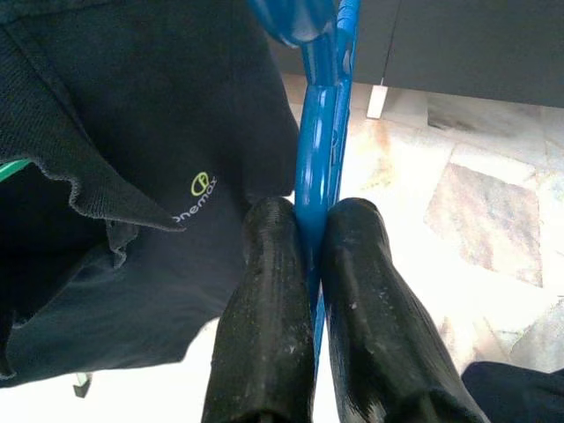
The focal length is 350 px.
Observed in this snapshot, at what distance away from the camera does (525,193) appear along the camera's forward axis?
900 millimetres

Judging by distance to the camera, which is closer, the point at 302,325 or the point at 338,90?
the point at 302,325

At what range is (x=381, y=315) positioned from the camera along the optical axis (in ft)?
0.20

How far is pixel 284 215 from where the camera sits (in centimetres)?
9.3

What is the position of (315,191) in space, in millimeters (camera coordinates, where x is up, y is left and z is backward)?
(6, -8, -90)

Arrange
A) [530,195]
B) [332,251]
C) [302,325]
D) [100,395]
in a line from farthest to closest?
[530,195], [100,395], [332,251], [302,325]

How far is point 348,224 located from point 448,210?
902 millimetres

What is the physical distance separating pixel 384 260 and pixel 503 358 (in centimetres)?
84.1

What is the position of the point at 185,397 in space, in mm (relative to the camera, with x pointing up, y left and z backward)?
(-378, 201, -725)

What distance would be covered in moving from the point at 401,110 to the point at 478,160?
0.850ft

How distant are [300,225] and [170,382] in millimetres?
776

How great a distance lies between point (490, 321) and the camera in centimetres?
76.6

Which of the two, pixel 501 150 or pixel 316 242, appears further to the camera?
pixel 501 150

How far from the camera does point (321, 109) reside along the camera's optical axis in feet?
0.28

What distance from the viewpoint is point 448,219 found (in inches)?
34.69

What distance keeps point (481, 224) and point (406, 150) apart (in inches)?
10.83

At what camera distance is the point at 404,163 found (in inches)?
37.99

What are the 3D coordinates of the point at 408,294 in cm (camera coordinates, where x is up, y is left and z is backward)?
(-1.5, -2.3, -6.6)

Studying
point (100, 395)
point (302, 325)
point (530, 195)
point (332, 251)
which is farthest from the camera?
point (530, 195)

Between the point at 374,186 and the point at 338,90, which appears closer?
the point at 338,90

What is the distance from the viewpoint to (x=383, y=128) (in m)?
1.02

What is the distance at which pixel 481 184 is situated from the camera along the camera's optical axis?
0.92 metres

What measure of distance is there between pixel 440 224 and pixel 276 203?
0.88 metres
